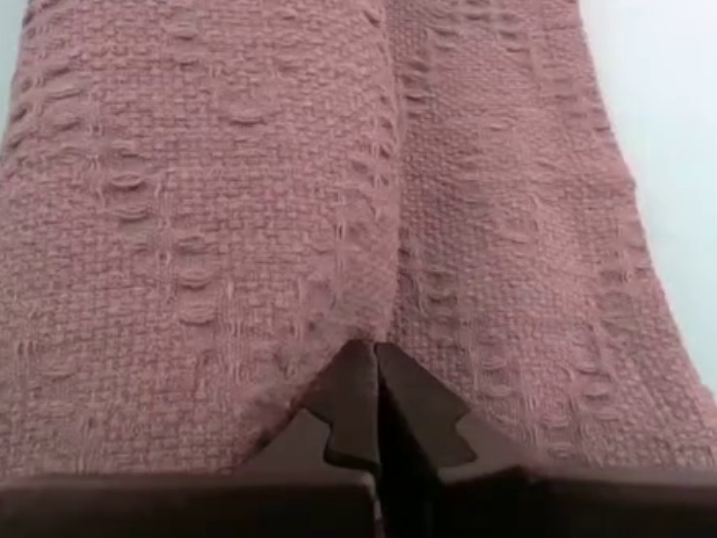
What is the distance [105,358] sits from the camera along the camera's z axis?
3.50 inches

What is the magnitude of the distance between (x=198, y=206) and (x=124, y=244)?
0.016 metres

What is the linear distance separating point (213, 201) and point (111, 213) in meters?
0.019

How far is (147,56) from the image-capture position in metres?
0.107

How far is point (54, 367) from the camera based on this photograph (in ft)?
0.287

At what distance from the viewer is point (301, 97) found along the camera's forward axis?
0.115m

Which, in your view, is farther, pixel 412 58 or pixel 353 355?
pixel 412 58

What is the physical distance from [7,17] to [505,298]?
169mm

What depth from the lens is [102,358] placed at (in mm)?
89

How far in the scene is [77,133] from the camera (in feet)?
0.328

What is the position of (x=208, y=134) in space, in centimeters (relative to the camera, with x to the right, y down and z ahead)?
(-3.1, -2.7, 10.6)

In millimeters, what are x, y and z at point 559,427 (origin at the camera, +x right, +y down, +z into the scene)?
(45, 35, 121)

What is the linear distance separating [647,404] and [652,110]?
0.427ft

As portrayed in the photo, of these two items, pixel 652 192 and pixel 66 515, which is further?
pixel 652 192

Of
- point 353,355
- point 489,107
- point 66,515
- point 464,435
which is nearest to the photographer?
point 66,515

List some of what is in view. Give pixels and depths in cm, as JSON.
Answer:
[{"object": "towel", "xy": [327, 192], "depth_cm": 11.1}]

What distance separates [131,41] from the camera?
107 millimetres

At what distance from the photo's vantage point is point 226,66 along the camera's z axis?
0.366 feet
